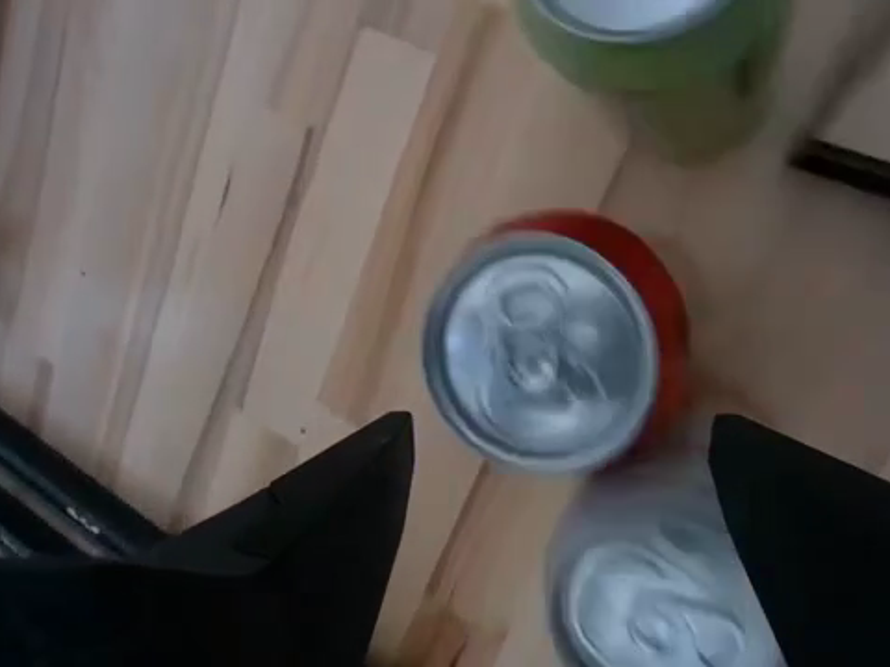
does the red cola can at [555, 343] fall within 0.08 meters of gripper tips
Write 1 for yes and 0 for no. 1
From the fingertips, how far forward (along the gripper axis) is the green can at [657, 47], in meters? Digits only. 0.042
The green can at [657, 47], left or right of the fingertips, and how much, in meters? right 0.020
